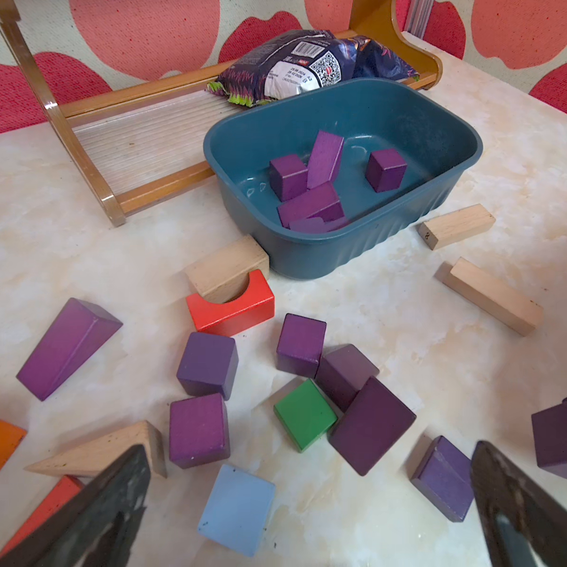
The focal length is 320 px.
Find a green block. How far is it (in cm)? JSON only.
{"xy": [303, 410], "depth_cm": 20.1}
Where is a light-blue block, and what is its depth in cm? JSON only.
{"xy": [234, 518], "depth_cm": 15.5}
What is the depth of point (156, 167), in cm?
34.4
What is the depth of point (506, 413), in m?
0.23
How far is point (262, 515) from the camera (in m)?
0.16
